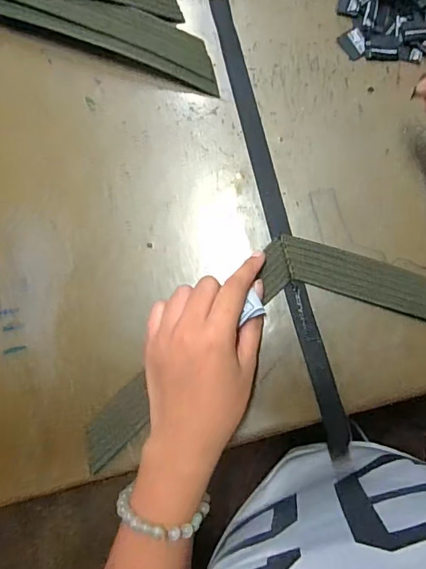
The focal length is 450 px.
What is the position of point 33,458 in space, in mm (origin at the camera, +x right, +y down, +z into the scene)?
(-128, 124, 356)

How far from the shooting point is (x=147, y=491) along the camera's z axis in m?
0.309

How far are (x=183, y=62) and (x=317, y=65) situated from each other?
0.362 ft

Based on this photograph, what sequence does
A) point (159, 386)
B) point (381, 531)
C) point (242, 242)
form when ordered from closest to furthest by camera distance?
point (381, 531), point (159, 386), point (242, 242)

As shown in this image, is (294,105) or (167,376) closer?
(167,376)

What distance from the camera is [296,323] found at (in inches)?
13.43

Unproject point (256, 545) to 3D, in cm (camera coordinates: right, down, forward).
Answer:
(3.1, 17.1, 31.0)

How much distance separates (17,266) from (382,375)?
0.292 meters

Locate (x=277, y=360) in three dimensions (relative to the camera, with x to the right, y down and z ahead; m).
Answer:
(0.050, 0.055, 0.341)

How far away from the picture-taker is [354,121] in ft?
1.158

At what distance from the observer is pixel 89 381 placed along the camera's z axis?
1.170 ft

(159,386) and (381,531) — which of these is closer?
(381,531)

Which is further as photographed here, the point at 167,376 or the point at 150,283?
the point at 150,283

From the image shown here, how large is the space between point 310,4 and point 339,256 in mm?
218

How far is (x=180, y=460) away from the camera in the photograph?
0.303 meters

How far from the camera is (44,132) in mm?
379

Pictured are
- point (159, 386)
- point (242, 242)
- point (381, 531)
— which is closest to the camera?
point (381, 531)

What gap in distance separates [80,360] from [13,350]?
0.167 ft

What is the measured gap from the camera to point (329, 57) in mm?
358

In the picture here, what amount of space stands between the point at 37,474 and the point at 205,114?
0.299 metres

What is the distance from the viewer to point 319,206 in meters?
0.348

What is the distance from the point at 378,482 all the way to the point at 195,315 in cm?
18.7

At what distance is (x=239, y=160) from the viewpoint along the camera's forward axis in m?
0.358
